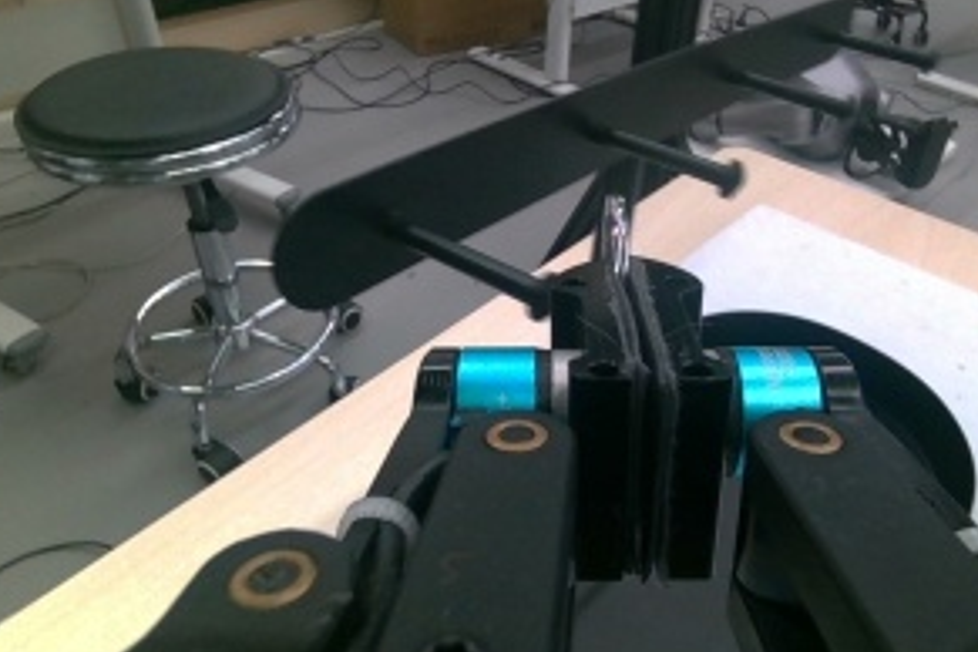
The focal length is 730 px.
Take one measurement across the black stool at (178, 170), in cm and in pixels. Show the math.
Physical span ≈ 54.9 cm
Edges: (132, 50), (262, 386)
Span in the image = sqrt((262 - 132)^2 + (386 - 50)^2) = 360 px
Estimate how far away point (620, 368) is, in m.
0.086
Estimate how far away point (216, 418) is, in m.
1.169
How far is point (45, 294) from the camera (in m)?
1.377
